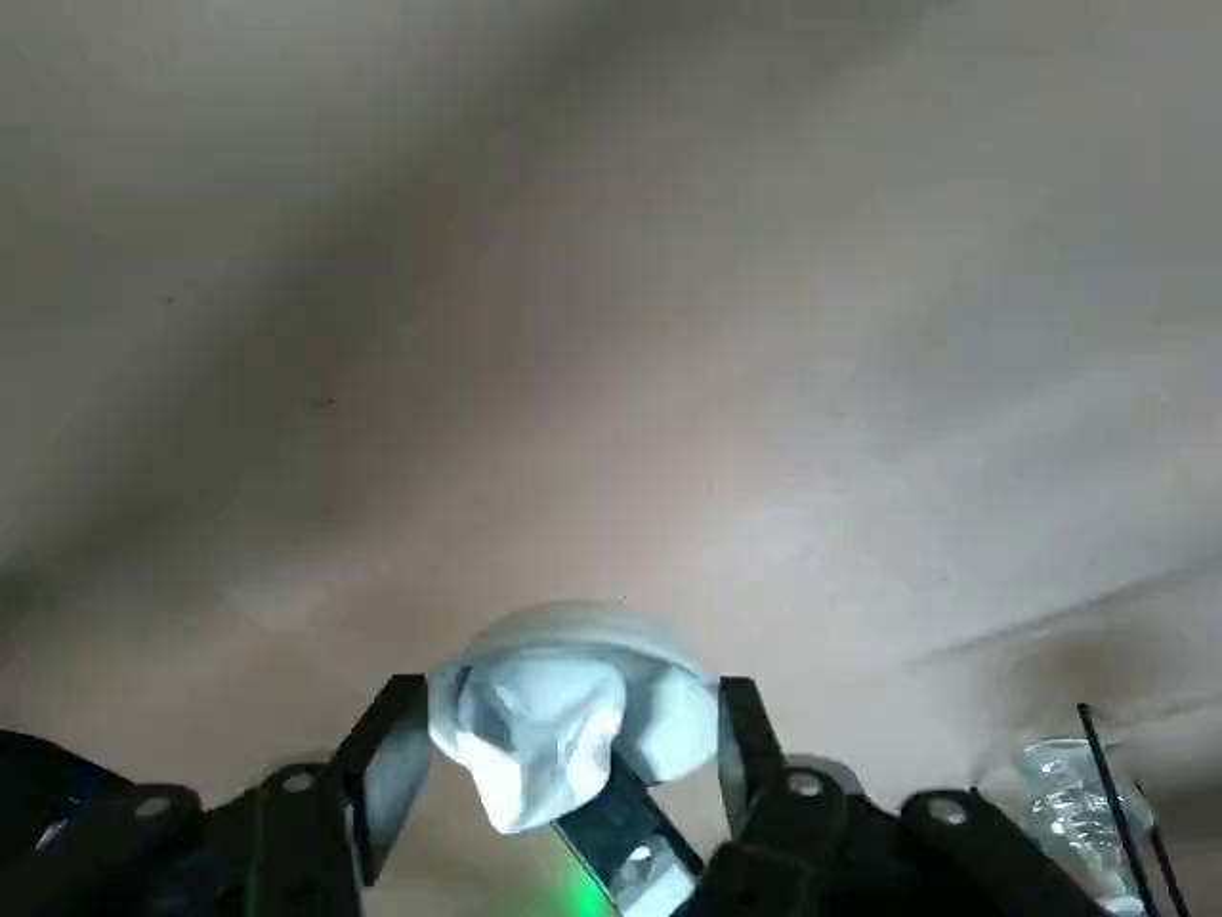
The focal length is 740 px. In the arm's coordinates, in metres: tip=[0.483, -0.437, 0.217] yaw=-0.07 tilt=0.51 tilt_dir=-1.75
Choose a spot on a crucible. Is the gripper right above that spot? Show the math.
Crucible: pixel (583, 623)
Spot straight below the gripper: (575, 709)
Error right in the picture: about 0.000 m
Error up in the picture: about 0.013 m
Picture right, in the arm's axes = (cos(yaw), sin(yaw)) = (cos(-0.07), sin(-0.07)) = (0.998, -0.070)
Picture up, in the arm's axes = (-sin(yaw), cos(yaw)) = (0.070, 0.998)
Move = error right * picture right + error up * picture up = 0.000 * (0.998, -0.070) + 0.013 * (0.070, 0.998) = (0.001, 0.013) m
Target = tip + move = (0.483, -0.437) + (0.001, 0.013) = (0.484, -0.424) m
Distance to move = sqrt(0.001^2 + 0.013^2) = 0.013 m
Lined up (within 0.02 m)? 0.013 < 0.02, so yes
